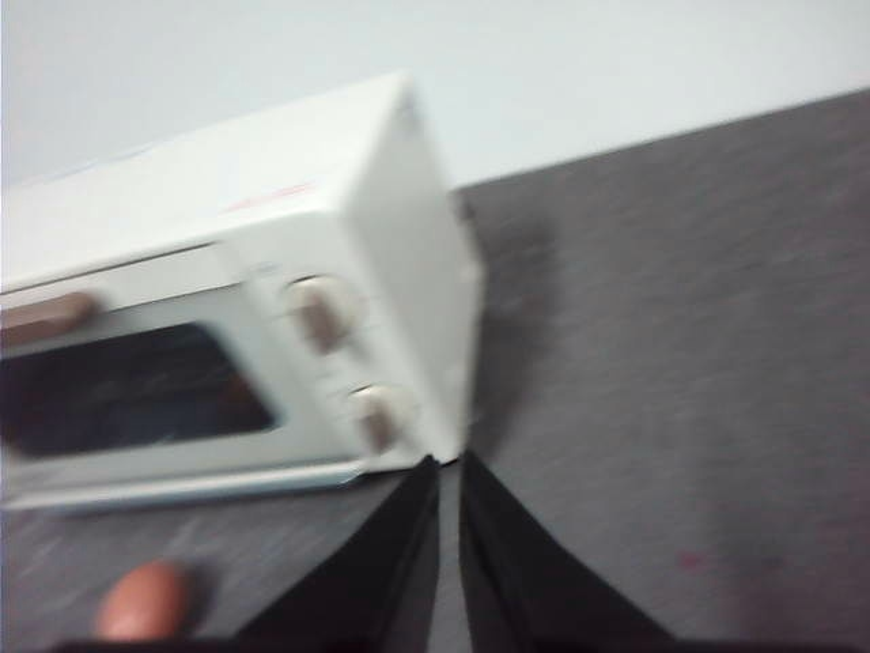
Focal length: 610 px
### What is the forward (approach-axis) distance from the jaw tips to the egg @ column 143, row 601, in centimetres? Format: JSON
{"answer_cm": 16.5}

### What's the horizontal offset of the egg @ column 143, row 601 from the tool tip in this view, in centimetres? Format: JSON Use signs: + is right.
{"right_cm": -17.2}

